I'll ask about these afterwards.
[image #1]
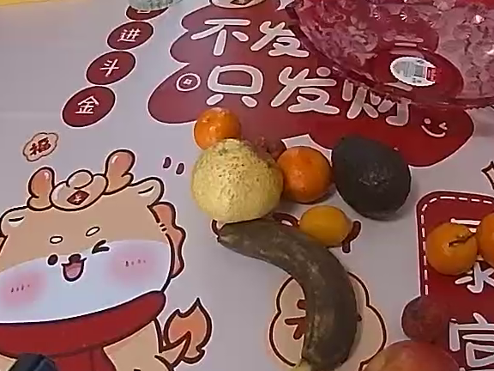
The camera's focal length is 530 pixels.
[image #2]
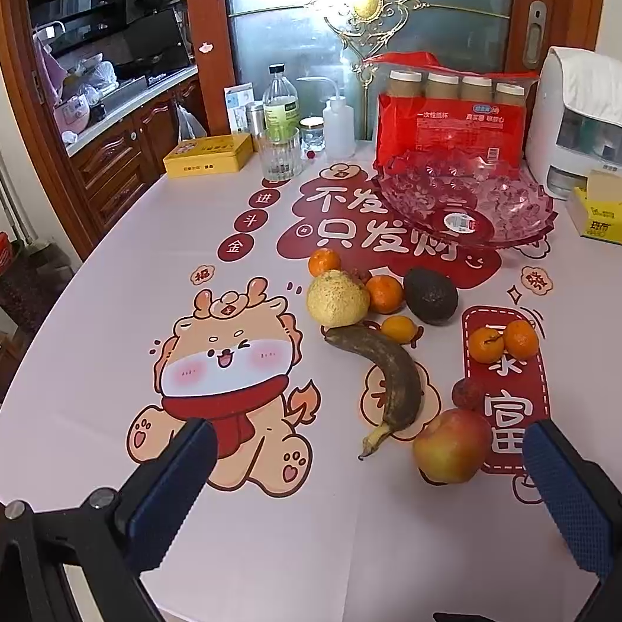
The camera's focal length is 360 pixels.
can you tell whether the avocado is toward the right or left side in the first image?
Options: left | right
right
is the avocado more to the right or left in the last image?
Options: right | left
right
